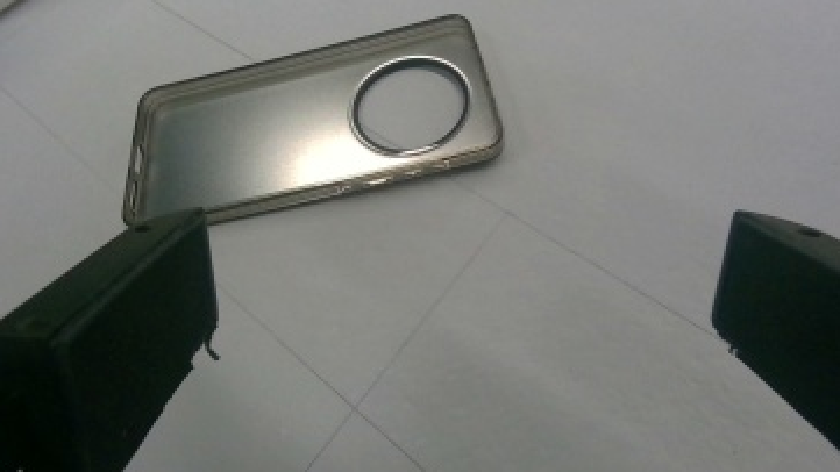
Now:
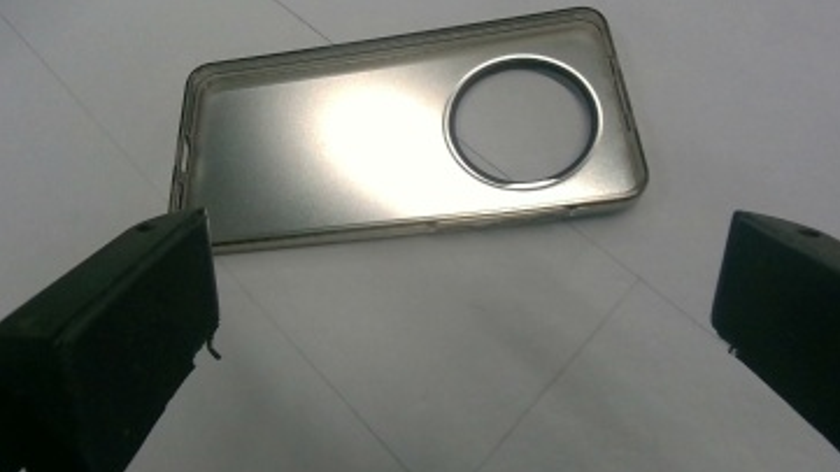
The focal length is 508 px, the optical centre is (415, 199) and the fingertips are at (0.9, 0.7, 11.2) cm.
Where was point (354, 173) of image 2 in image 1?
[276, 157]
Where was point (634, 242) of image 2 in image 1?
[502, 186]
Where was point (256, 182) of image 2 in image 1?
[197, 174]
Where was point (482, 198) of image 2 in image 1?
[379, 165]
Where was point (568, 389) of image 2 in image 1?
[454, 302]
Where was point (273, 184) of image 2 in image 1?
[211, 173]
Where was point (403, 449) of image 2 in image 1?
[321, 365]
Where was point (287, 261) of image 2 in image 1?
[224, 231]
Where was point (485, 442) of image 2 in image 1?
[387, 351]
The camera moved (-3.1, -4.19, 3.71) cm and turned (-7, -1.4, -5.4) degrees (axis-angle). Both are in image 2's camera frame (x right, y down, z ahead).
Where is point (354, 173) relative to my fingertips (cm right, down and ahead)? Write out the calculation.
Match in image 1: (276, 157)
Lens distortion: small
Corrected for the turn = (276, 157) rotated by (7, 1.4, 5.4) degrees = (294, 82)
Parallax in y = 82 − 173 = -91 px
Pixels from centre = 82 − 199 = -117 px
Depth = (focal length × move down − pixels from centre × move ahead) / parallax = (508 × (-4.19) − (-117) × 3.71) / (-91) = (-2128.52 − (-434.07)) / (-91) = -1694.45 / (-91) = 18.6 cm
Right of the camera = (x − centre x) × depth / focal length = (354 − 415) × 18.6 / 508 = -2.2 cm
Down from the camera = (y − centre y) × depth / focal length = (173 − 199) × 18.6 / 508 = -1.0 cm
Offset = (right, down, depth) − fingertips = (-2.2, -1.0, 18.6) − (0.9, 0.7, 11.2) = (-3.1, -1.7, 7.4) cm
Between the fingers? no
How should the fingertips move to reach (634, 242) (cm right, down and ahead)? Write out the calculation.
Match in image 1: (502, 186)
Lens distortion: small
Corrected for the turn = (502, 186) rotated by (7, 1.4, 5.4) degrees = (520, 132)
Parallax in x = 520 − 634 = -114 px
Pixels from centre = 520 − 415 = 105 px
Depth = (focal length × move right − pixels from centre × move ahead) / parallax = (508 × (-3.1) − 105 × 3.71) / (-114) = (-1574.8 − 389.55) / (-114) = -1964.35 / (-114) = 17.2 cm
Right of the camera = (x − centre x) × depth / focal length = (634 − 415) × 17.2 / 508 = 7.4 cm
Down from the camera = (y − centre y) × depth / focal length = (242 − 199) × 17.2 / 508 = 1.5 cm
Offset = (right, down, depth) − fingertips = (7.4, 1.5, 17.2) − (0.9, 0.7, 11.2) = (6.5, 0.8, 6.0) cm
Between the fingers? no
